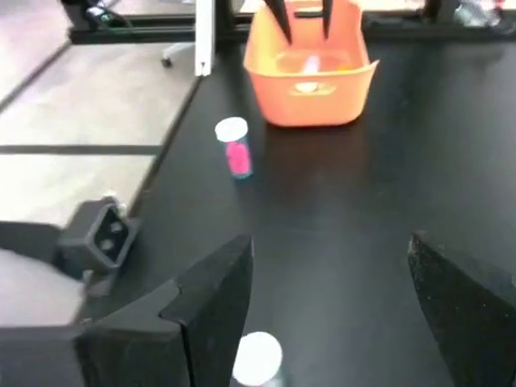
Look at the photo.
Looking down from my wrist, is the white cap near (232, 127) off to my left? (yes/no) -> Yes.
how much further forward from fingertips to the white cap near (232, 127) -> 23.7 cm.
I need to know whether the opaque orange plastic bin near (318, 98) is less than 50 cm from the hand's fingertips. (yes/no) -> Yes.
